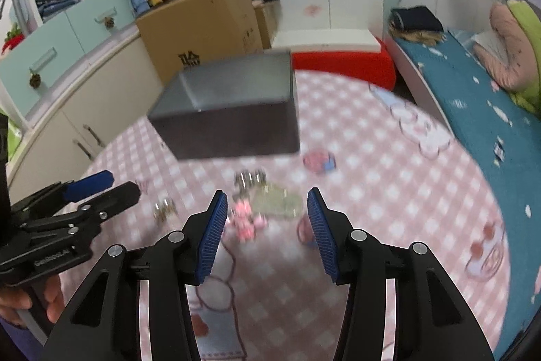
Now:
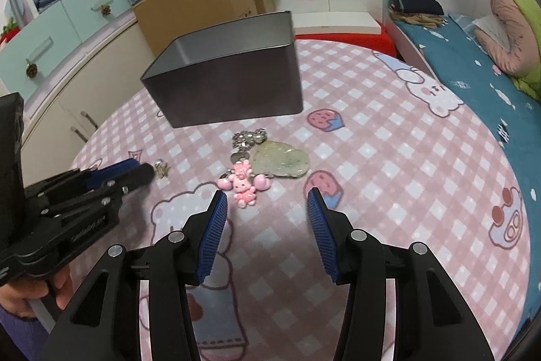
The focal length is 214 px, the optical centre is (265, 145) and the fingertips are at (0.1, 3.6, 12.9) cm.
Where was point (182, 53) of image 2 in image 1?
[188, 92]
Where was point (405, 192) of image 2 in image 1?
[388, 232]
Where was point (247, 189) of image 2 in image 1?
[247, 227]
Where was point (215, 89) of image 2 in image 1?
[218, 132]
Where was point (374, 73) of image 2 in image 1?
[369, 111]
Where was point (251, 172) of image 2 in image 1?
[251, 212]
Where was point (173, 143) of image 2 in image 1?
[179, 177]
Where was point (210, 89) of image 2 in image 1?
[213, 131]
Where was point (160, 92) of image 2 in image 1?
[166, 127]
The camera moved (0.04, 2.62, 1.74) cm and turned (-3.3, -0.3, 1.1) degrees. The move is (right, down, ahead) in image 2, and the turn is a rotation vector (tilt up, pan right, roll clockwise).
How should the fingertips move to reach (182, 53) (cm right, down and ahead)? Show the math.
In image 1: (188, 92)
Lens distortion: too large to triangulate
Depth by eye: about 24.0 cm
Right of the camera: about -10.5 cm
Down from the camera: about -11.8 cm
Offset = (right, down, depth) - fingertips = (-10.5, -11.8, 24.0) - (0.1, 3.6, 12.9) = (-10.6, -15.4, 11.1) cm
Between the fingers? no
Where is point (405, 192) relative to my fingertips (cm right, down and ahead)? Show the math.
In image 1: (388, 232)
Lens distortion: too large to triangulate
Depth by eye: about 12.5 cm
Right of the camera: about 10.0 cm
Down from the camera: about 3.3 cm
Offset = (right, down, depth) - fingertips = (10.0, 3.3, 12.5) - (0.1, 3.6, 12.9) = (9.9, -0.3, -0.4) cm
Between the fingers? no
